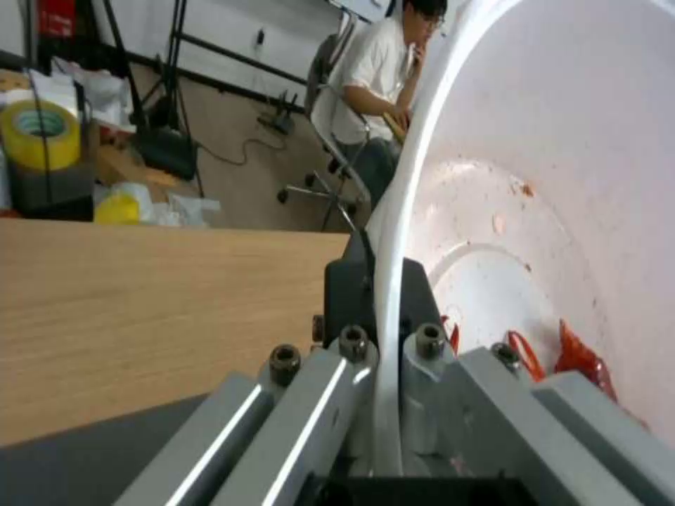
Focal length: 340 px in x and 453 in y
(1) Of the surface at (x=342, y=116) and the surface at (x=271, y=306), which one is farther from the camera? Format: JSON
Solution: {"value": "surface at (x=342, y=116)"}
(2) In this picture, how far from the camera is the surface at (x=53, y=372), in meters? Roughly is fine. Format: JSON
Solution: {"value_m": 0.4}
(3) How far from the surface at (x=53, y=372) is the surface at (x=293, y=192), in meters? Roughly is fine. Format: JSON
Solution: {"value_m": 2.2}
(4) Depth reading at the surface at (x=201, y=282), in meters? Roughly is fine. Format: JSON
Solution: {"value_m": 0.6}
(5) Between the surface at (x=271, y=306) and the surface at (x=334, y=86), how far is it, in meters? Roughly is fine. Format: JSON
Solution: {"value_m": 1.6}
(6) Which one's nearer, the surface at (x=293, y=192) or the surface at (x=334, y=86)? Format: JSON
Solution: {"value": "surface at (x=334, y=86)"}
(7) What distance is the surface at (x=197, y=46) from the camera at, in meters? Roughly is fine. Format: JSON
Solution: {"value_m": 2.6}
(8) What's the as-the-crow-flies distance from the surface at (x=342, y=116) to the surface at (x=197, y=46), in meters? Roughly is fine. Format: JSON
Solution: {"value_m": 1.4}
